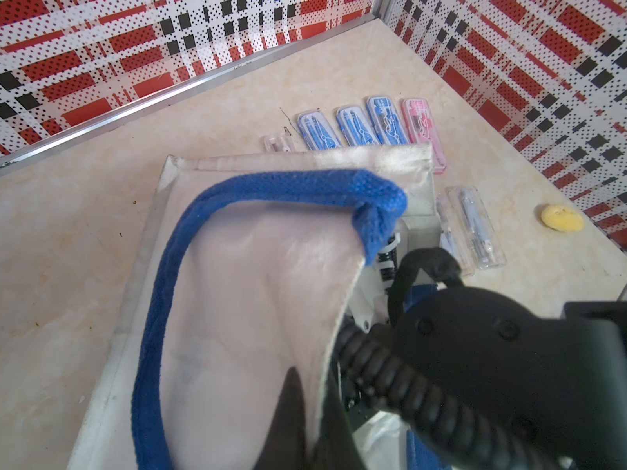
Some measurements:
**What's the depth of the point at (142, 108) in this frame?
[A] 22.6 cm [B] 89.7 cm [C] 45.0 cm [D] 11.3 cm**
C

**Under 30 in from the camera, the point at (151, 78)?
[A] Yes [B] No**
A

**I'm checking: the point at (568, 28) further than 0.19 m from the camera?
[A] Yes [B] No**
A

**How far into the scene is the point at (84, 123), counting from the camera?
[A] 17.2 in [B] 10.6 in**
A

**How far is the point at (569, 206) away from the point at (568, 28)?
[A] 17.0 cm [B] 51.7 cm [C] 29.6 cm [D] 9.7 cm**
C

